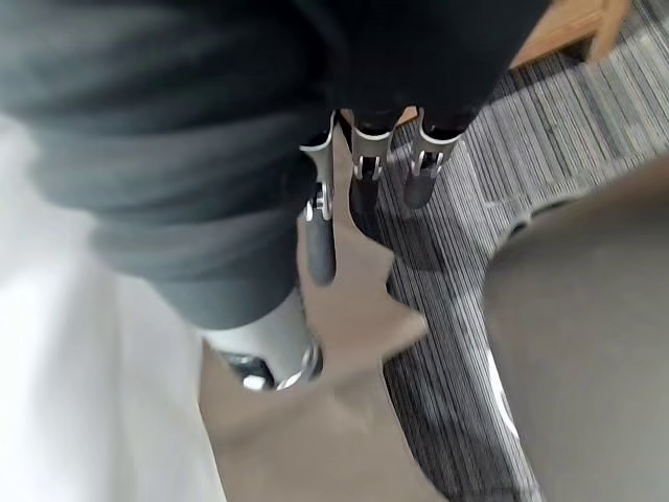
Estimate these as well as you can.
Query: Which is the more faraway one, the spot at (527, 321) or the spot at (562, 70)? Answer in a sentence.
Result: In this photo, of the spot at (527, 321) and the spot at (562, 70), the more distant one is the spot at (562, 70).
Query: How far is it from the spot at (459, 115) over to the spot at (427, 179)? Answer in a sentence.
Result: From the spot at (459, 115) to the spot at (427, 179) it is 45 mm.
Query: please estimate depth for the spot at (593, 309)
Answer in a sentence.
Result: Measured from the camera, the spot at (593, 309) is 119 mm away.
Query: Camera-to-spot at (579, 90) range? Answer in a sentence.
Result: The distance between the lens and the spot at (579, 90) is 572 mm.
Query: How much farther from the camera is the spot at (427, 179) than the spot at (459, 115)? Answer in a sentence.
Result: Relative to the camera, the spot at (427, 179) is deeper than the spot at (459, 115) by 45 mm.
